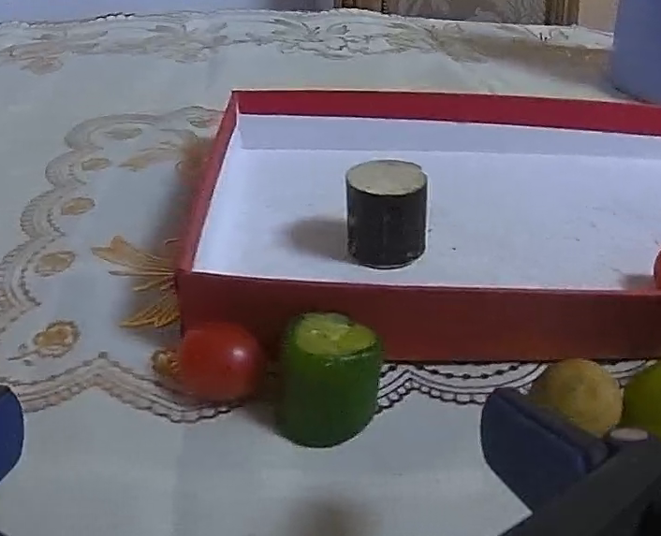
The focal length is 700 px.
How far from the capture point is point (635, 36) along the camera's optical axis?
50.5 cm

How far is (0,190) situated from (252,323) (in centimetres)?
19.5

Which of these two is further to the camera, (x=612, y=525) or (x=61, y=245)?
(x=61, y=245)

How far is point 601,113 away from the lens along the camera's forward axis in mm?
387

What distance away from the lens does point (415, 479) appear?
19.7 cm

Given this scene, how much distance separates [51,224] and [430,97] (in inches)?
8.54

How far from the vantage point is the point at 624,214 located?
339 millimetres

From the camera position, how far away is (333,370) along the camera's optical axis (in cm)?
19.9

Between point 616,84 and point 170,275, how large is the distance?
0.432m

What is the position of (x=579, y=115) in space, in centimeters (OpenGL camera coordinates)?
(14.8, 8.7, -38.7)

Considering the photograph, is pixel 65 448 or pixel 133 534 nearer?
pixel 133 534

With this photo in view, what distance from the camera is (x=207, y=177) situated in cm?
28.4

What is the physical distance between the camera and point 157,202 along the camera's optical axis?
32.7cm

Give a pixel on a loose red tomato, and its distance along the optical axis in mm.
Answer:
[219,359], 212 mm

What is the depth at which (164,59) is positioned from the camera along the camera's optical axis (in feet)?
1.755

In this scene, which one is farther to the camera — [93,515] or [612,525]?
[93,515]

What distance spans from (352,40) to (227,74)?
0.500 feet

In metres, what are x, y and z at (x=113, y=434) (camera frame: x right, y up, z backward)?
(-0.065, -0.052, -0.202)
